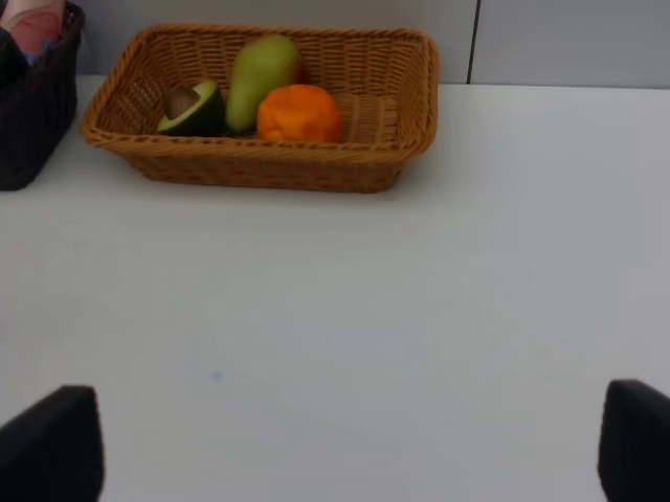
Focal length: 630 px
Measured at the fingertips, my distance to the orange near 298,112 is 440 millimetres.
